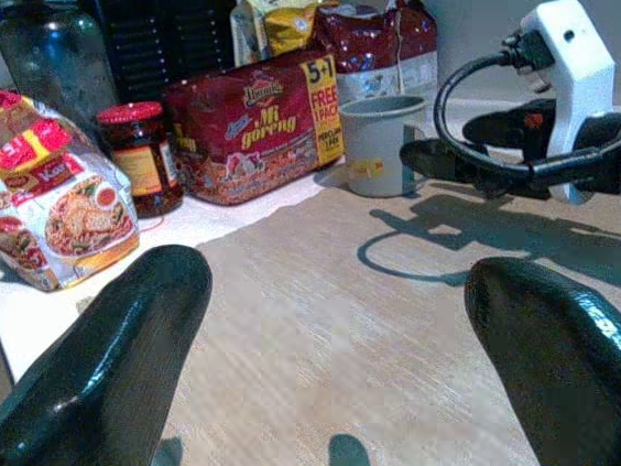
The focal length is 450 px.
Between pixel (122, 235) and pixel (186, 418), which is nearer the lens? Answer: Pixel (186, 418)
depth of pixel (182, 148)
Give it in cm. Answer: 44.8 centimeters
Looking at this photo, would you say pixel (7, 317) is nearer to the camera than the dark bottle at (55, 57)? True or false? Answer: True
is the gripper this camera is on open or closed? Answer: Open
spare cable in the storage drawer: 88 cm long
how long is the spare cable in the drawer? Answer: The spare cable is 88 cm long.
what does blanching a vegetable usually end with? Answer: A dip in ice water
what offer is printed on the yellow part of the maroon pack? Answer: It says 5+1 with one pack free.
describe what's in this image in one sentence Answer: A wrist camera view of a tabletop with packaged noodles, a red-lidded jar, a grey mug and other food packs at the back, plus another robot gripper on the right.
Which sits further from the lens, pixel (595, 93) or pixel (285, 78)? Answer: Pixel (285, 78)
